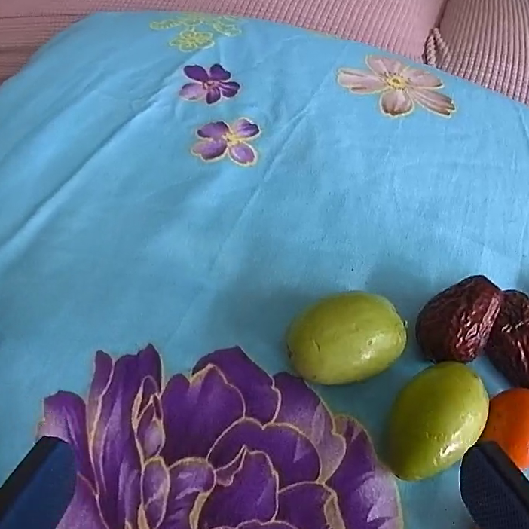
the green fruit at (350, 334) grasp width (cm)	4.9
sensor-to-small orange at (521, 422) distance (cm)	16.1
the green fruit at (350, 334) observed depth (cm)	17.5
